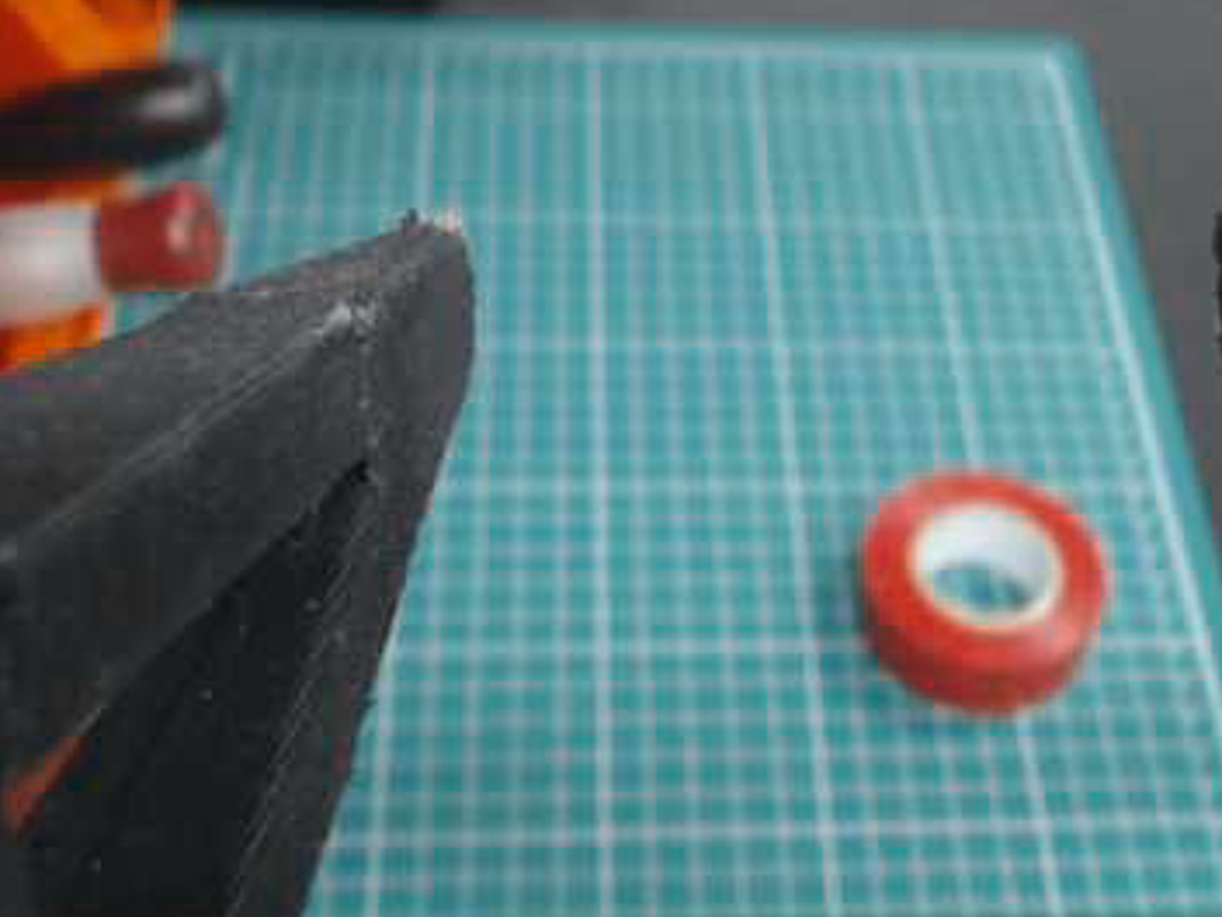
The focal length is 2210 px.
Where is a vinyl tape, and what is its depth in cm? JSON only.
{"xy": [977, 658], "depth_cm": 52.3}
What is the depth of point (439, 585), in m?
0.54
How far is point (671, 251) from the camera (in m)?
0.64
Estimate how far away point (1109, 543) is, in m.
0.58
